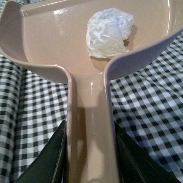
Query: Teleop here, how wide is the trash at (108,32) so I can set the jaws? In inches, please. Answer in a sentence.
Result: The trash at (108,32) has a width of 1.7 in.
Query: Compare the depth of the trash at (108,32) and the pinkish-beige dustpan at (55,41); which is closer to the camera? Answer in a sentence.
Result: When the trash at (108,32) and the pinkish-beige dustpan at (55,41) are compared by distance to the camera, the closer is the trash.
